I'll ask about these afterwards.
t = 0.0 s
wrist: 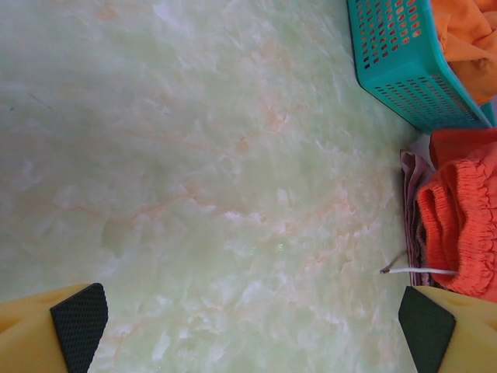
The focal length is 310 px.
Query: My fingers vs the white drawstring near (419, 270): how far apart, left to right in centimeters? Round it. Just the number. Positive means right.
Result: 22
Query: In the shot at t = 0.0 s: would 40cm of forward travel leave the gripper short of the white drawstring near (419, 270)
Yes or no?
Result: no
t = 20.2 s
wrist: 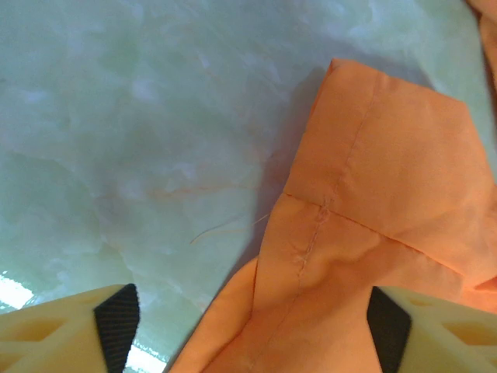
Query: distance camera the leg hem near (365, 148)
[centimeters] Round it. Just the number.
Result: 12
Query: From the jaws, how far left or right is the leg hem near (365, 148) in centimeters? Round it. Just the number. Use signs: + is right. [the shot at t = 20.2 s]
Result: 4
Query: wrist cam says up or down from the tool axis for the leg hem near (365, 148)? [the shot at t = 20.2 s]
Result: up
